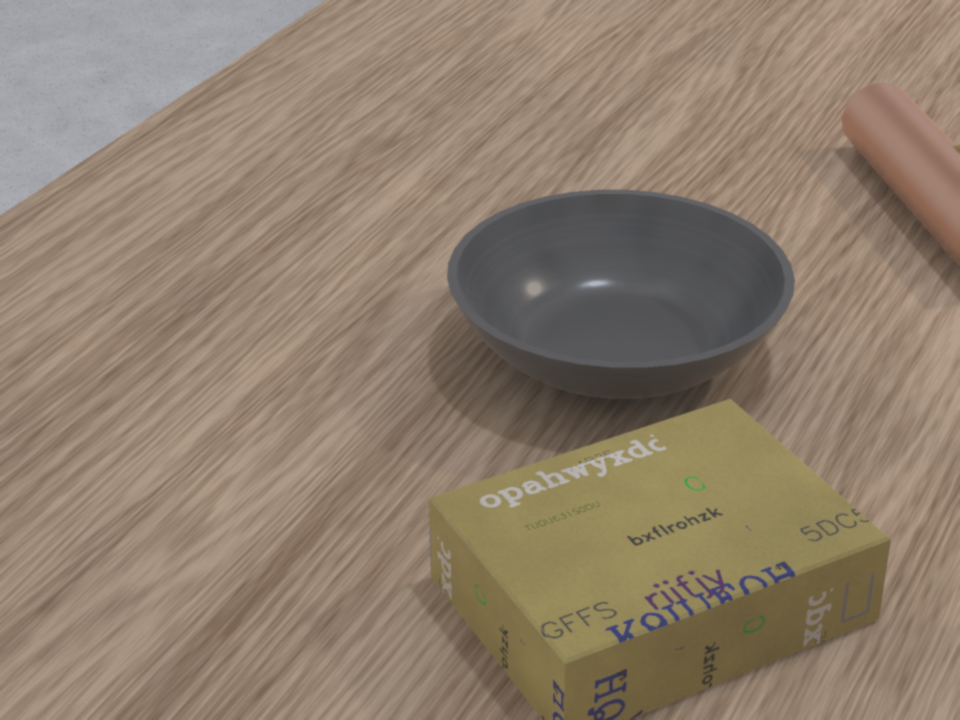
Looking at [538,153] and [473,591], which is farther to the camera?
[538,153]

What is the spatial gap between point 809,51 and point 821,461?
0.289m

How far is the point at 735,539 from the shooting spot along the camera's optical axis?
1.464ft

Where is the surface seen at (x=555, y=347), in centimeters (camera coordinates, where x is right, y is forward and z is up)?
(2.4, 56.2, 0.4)

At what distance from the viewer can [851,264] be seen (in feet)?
2.004

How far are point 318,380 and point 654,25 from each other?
0.299 meters

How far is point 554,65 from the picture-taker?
74.7cm

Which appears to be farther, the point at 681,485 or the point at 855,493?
the point at 855,493

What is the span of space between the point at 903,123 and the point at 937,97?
0.086 metres

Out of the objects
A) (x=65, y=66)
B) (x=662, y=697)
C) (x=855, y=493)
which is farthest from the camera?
(x=65, y=66)

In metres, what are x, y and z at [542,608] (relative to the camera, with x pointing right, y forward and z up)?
(0.015, 0.426, -0.059)

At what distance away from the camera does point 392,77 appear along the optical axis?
2.424 feet

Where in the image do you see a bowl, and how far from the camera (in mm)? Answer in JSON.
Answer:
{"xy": [620, 290], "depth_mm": 589}

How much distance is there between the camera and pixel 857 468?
1.692 ft

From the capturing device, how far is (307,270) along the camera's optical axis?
0.611 meters

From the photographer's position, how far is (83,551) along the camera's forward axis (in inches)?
19.21

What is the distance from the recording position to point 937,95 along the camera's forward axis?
72.0 cm

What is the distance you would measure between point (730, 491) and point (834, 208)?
211 mm
